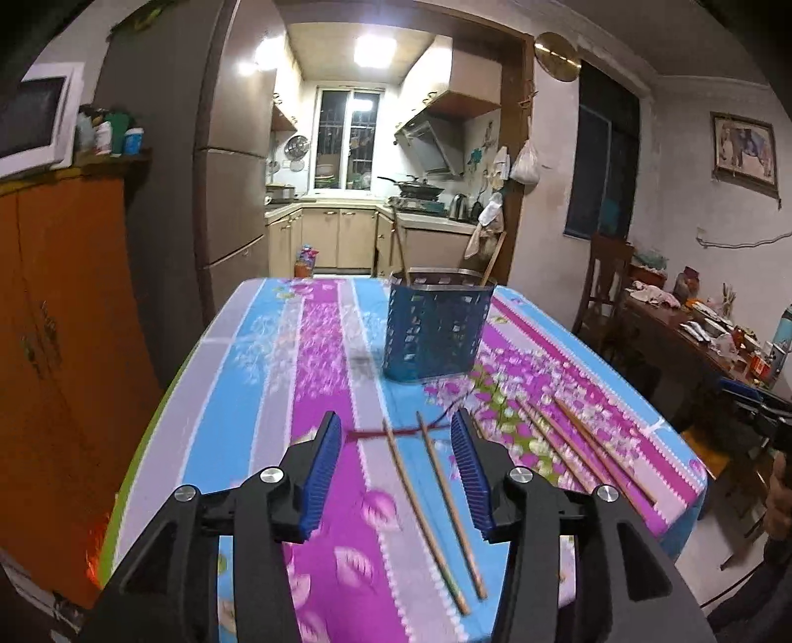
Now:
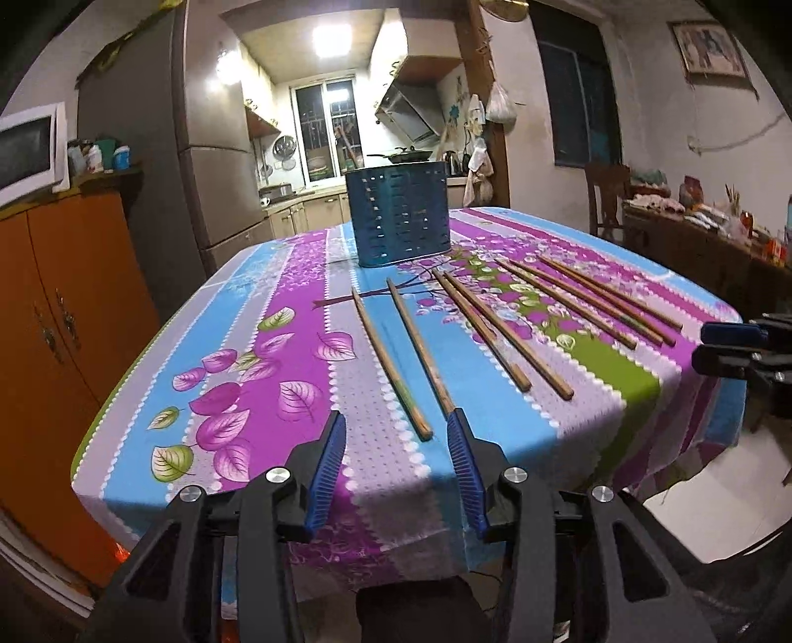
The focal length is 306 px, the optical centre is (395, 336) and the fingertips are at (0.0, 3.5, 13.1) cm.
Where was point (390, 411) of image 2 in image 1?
[438, 590]
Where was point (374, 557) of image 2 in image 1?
out of view
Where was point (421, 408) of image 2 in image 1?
[462, 590]
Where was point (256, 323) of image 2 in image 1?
[284, 447]
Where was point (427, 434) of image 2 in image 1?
[467, 611]
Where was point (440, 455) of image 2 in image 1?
[477, 626]
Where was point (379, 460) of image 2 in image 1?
[433, 630]
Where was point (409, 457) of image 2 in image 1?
[454, 628]
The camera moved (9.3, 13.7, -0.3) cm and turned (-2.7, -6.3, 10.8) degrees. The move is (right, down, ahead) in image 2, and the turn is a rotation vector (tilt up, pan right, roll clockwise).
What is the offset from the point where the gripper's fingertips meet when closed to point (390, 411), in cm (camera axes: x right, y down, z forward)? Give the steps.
Match in image 1: (438, 590)
Lens distortion: too large to triangulate
Depth by eye ≈ 18.4 cm
Right of the camera = (x − centre x) × depth ÷ focal length = (390 − 395) × 18.4 ÷ 306 = -0.3 cm
Down from the camera = (y − centre y) × depth ÷ focal length = (411 − 336) × 18.4 ÷ 306 = 4.5 cm
From the fingertips = (right, down, depth) − fingertips = (-0.3, 4.5, 18.4) − (0.0, 3.5, 13.1) = (-0.3, 1.0, 5.3) cm
Between the fingers? no
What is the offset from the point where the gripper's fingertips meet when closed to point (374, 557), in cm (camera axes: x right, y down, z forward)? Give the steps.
Match in image 1: out of view, so can't triangulate
Depth by eye ≈ 14.8 cm
Right of the camera ≈ -1.2 cm
Down from the camera ≈ 13.2 cm
From the fingertips = (right, down, depth) − fingertips = (-1.2, 13.2, 14.8) − (0.0, 3.5, 13.1) = (-1.2, 9.7, 1.7) cm
Between the fingers? no
